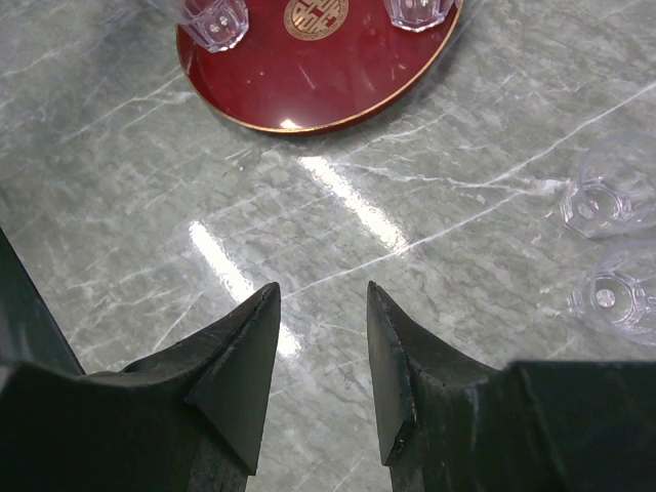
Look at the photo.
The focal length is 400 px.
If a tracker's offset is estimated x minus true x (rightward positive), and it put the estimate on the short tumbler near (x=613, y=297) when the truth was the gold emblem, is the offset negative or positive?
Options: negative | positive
positive

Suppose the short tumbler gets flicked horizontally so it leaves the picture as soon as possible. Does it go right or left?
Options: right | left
right

